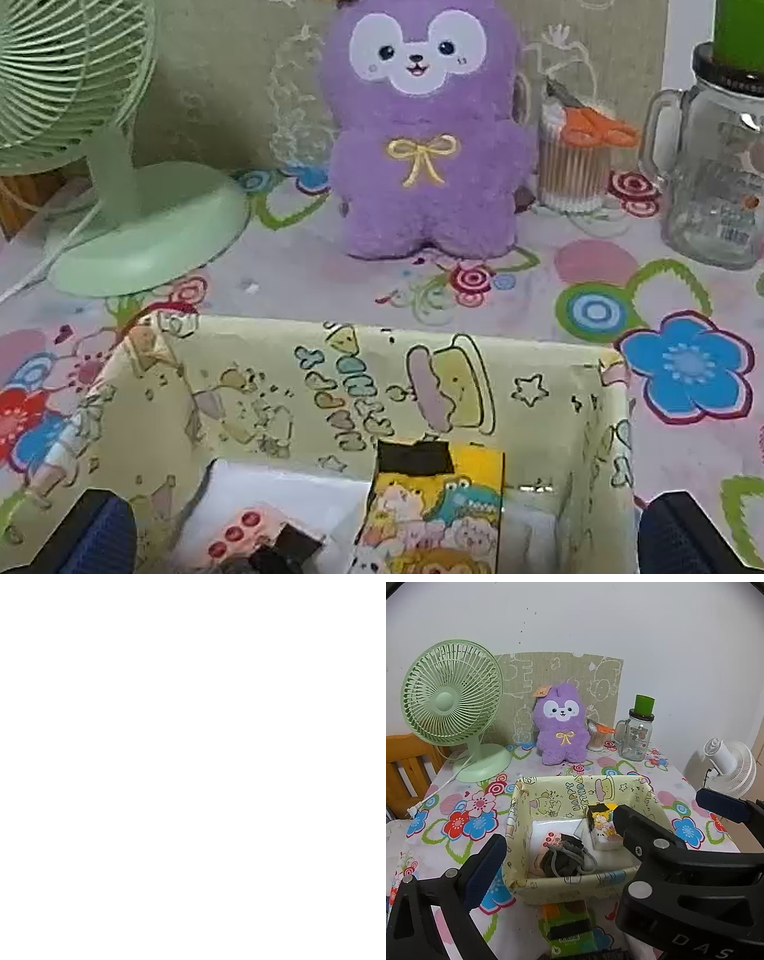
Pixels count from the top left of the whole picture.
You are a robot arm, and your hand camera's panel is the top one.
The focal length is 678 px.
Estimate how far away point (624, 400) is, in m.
0.218
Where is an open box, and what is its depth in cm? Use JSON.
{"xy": [595, 528], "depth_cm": 19.5}
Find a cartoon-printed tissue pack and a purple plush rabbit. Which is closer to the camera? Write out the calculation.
Cartoon-printed tissue pack: pixel (429, 539), depth ≈ 22.8 cm
Purple plush rabbit: pixel (423, 120), depth ≈ 41.4 cm
Depths: 22.8 < 41.4
Closer to the camera: cartoon-printed tissue pack
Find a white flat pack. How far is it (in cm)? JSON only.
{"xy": [281, 494], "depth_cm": 30.1}
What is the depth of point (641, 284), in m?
0.416
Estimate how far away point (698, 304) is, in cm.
39.7
